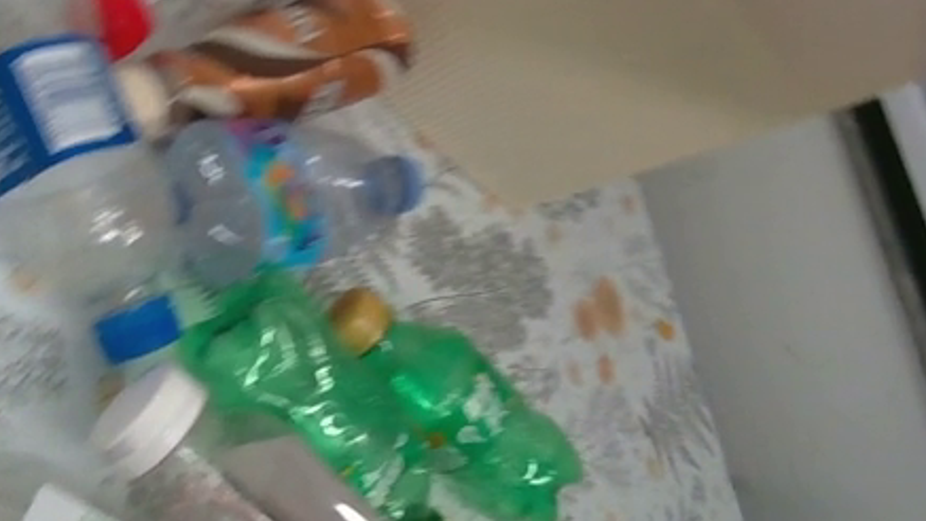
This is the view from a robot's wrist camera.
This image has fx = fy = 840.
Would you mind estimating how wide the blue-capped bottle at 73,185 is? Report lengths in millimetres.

Around 61 millimetres.

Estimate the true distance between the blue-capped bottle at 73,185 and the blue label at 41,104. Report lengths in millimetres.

Around 28 millimetres.

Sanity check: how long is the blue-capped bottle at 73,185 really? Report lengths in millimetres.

Around 114 millimetres.

